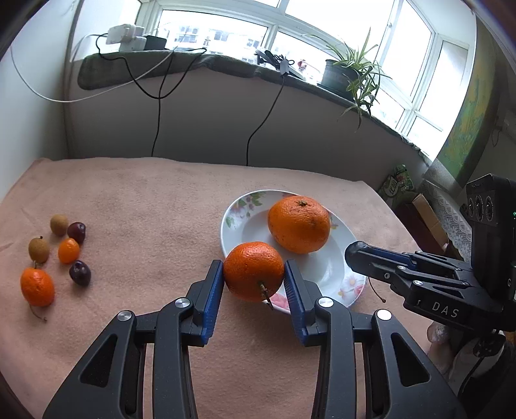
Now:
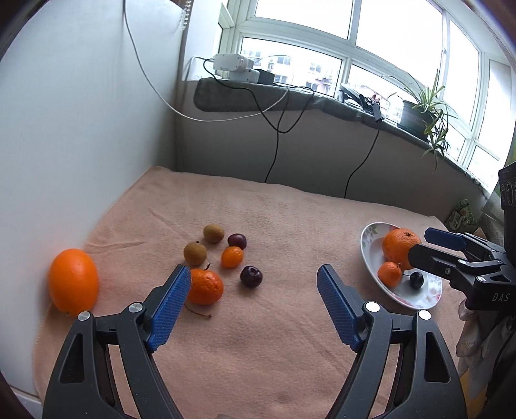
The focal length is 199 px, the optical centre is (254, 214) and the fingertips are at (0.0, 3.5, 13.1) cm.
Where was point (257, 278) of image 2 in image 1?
[81, 275]
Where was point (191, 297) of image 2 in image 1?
[28, 299]
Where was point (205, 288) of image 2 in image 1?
[29, 289]
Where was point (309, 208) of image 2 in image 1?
[176, 180]
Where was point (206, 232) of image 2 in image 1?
[52, 224]
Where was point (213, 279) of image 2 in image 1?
[35, 279]
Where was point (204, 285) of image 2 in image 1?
[28, 285]
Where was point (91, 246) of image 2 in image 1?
out of view
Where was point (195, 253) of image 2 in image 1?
[35, 249]
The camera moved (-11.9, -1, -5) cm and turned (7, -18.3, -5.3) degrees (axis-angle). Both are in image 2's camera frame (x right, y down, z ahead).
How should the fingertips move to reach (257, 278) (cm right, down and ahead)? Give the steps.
Same point in image 1: (81, 275)
Lens distortion: too large to triangulate
Depth ≈ 20.7 cm
Right of the camera ≈ 0.3 cm
Down from the camera ≈ 7.0 cm
Offset = (right, down, depth) - fingertips = (0.3, 7.0, 20.7) - (0.0, 3.5, 13.1) = (0.3, 3.5, 7.6) cm
Would the fingertips close on that exact spot? no
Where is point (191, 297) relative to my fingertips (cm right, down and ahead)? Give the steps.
Same point in image 1: (28, 299)
Lens distortion: too large to triangulate
Depth ≈ 17.0 cm
Right of the camera ≈ -5.9 cm
Down from the camera ≈ 7.8 cm
Offset = (right, down, depth) - fingertips = (-5.9, 7.8, 17.0) - (0.0, 3.5, 13.1) = (-5.9, 4.3, 3.9) cm
Would the fingertips close on that exact spot? no
